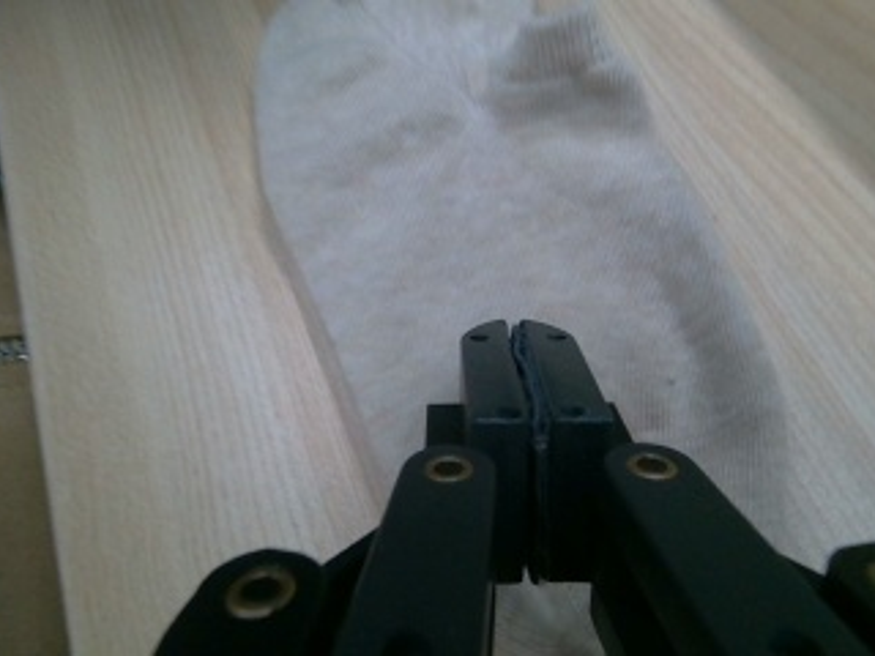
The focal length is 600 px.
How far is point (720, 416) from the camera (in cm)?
11.3
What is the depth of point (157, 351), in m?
0.138
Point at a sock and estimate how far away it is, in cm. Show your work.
Location: (479, 192)
Edges: (334, 345), (701, 202)
Size in the image = √((701 - 334)² + (345 - 202)²) = 394 px
Real size ≈ 9.1 cm
Distance = focal length · real size / size in the image = 600 · 9.1 / 394 = 13.9 cm
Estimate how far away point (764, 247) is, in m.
0.134
